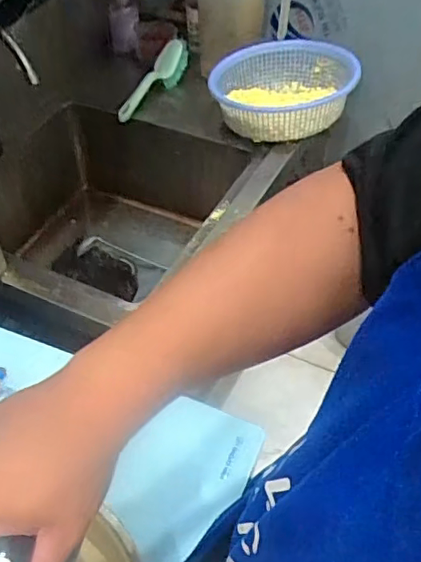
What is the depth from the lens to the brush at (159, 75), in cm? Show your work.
Edge pixels: (183, 39), (123, 123)
Real span across the line of sight ≈ 24.6 cm
Apparent span = sqrt((183 - 123)^2 + (123 - 39)^2) = 103 px
Focal length ≈ 550 px
Depth = focal length * real span / apparent span = 550 * 24.6 / 103 = 131.4 cm
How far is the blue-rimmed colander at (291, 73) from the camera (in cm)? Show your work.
Edge pixels: (207, 86), (361, 75)
Real span across the line of sight ≈ 33.0 cm
Apparent span = sqrt((361 - 207)^2 + (86 - 75)^2) = 154 px
Depth = focal length * real span / apparent span = 550 * 33.0 / 154 = 117.9 cm
